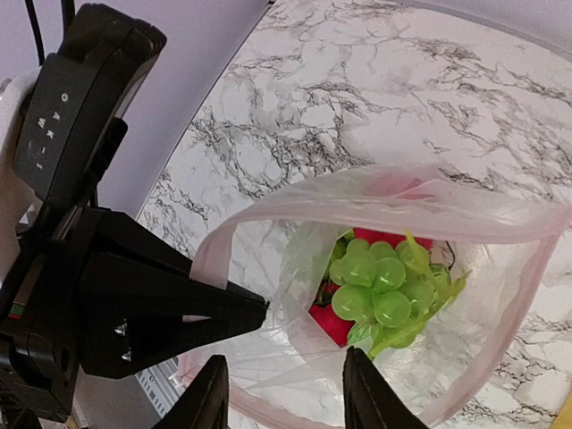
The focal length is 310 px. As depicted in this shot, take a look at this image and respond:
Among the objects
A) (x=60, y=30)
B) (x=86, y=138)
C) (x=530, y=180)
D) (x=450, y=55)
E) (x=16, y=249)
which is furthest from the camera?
(x=60, y=30)

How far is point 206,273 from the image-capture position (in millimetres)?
118

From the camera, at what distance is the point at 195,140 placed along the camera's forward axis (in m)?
0.569

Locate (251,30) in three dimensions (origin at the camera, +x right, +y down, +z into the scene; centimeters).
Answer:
(-5.7, -38.2, 57.2)

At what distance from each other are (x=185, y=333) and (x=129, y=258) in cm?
4.4

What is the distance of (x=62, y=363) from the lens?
2.75 inches

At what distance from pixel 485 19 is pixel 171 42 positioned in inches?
21.95

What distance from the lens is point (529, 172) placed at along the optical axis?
0.262 metres

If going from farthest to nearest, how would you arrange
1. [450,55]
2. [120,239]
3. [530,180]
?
[450,55] > [530,180] > [120,239]

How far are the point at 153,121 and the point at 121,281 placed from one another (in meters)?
0.572

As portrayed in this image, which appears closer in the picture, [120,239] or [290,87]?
[120,239]

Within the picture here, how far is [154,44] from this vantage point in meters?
0.061

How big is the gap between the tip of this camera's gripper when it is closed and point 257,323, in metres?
0.042

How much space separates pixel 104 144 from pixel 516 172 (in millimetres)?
371

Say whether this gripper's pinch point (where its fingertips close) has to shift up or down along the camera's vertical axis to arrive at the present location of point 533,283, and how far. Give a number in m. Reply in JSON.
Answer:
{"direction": "down", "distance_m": 0.021}

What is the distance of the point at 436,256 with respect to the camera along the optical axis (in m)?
0.304

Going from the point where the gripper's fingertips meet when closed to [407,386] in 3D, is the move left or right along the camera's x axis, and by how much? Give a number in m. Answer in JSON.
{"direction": "right", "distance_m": 0.143}

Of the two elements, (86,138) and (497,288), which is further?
(497,288)

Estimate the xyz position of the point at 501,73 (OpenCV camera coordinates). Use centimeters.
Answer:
(28.4, -17.6, 29.3)

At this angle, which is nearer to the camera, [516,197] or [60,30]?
[516,197]

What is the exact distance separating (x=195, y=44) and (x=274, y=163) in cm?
34.0

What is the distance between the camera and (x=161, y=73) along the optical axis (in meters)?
0.546

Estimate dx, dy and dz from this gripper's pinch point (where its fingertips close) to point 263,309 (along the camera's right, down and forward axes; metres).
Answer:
(-0.008, -0.009, 0.038)

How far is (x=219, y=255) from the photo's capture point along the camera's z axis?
0.118 m

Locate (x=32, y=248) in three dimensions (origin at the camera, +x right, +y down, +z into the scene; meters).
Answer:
(-0.091, 0.013, 0.089)

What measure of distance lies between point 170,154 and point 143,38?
23.99 inches

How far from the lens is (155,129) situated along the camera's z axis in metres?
0.597
